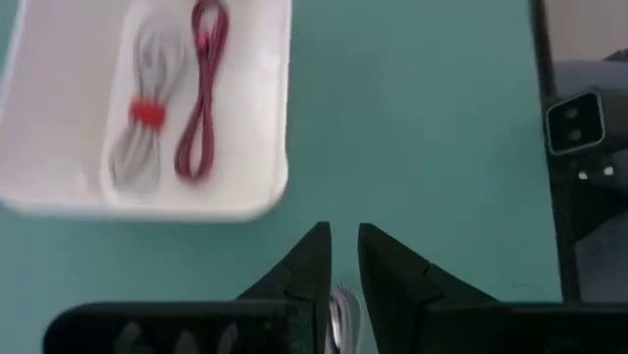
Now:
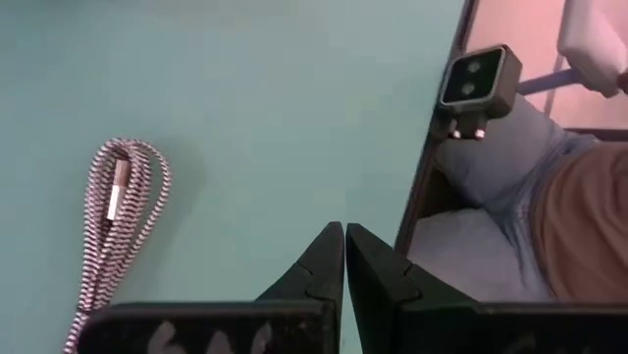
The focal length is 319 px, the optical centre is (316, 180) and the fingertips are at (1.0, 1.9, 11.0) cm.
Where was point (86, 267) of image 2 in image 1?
out of view
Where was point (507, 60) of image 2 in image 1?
[607, 101]
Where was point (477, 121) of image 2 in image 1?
[599, 160]
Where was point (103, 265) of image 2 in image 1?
out of view
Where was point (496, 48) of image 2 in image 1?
[586, 92]
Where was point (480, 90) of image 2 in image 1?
[588, 134]
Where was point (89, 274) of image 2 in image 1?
out of view
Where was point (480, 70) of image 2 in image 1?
[580, 114]
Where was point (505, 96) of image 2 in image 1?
[621, 132]
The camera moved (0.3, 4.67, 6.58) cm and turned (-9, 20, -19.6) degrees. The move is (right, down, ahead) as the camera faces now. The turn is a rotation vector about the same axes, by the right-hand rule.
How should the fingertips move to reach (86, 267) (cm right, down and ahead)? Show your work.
Same point in image 1: out of view, so can't triangulate
Depth ≈ 14.0 cm
Right of the camera = (x - centre x) × depth / focal length = (86 - 316) × 14.0 / 319 = -10.1 cm
Down from the camera = (y - centre y) × depth / focal length = (267 - 180) × 14.0 / 319 = 3.8 cm
From the fingertips = (right, down, depth) - fingertips = (-10.1, 3.8, 14.0) - (1.0, 1.9, 11.0) = (-11.1, 1.9, 3.0) cm
Between the fingers? no
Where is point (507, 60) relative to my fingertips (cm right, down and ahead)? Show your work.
Same point in image 1: (607, 101)
Lens distortion: small
Corrected for the turn = (607, 101) rotated by (9, -20, 19.6) degrees = (467, 137)
Shift in y = 137 - 60 = 77 px
Pixels from centre = 137 - 180 = -43 px
Depth = (focal length × move down - pixels from centre × move ahead) / shift = (319 × 4.67 - (-43) × 6.58) / 77 = (1489.73 - (-282.94)) / 77 = 1772.67 / 77 = 23.0 cm
Right of the camera ≈ 14.0 cm
Down from the camera ≈ -8.8 cm
From the fingertips = (right, down, depth) - fingertips = (14.0, -8.8, 23.0) - (1.0, 1.9, 11.0) = (13.0, -10.7, 12.0) cm
Between the fingers? no
